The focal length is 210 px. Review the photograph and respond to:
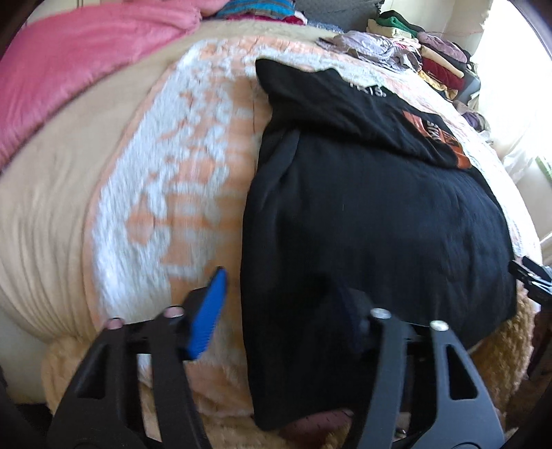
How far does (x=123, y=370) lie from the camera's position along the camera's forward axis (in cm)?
4.0

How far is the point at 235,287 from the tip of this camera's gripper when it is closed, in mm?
26

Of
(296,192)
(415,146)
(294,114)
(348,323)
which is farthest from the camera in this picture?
(415,146)

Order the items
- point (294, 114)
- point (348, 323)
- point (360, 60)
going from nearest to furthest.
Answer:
point (348, 323), point (294, 114), point (360, 60)

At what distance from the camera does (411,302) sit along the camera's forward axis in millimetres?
124

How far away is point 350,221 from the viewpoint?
0.463 ft

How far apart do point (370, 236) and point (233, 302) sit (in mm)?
101

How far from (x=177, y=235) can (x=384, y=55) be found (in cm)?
99.6

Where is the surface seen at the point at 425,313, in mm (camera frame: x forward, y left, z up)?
(122, -116, -72)

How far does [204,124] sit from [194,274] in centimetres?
15.7

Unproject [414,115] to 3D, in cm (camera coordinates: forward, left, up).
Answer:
(27.8, -24.2, 18.2)

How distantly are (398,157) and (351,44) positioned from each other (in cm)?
71.1

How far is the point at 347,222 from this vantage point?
0.140m

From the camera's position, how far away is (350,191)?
157mm

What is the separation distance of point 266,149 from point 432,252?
168 mm

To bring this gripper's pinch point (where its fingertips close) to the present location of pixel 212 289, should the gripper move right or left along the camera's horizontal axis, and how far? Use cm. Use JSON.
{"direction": "left", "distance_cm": 3.0}

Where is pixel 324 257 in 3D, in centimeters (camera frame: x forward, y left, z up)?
(12.6, -3.0, -2.2)

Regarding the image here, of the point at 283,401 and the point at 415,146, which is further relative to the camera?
the point at 415,146

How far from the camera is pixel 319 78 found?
9.63 inches

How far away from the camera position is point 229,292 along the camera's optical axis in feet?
0.399

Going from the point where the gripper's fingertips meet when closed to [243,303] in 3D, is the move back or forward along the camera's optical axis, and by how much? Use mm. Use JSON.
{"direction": "back", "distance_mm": 20}

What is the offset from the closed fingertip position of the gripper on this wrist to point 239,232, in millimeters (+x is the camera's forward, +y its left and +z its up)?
(10, 23, 27)

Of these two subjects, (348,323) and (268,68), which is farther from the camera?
(268,68)

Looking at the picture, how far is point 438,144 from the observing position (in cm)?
23.2

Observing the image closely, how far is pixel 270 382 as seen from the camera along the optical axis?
0.306 feet

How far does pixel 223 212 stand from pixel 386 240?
0.119m
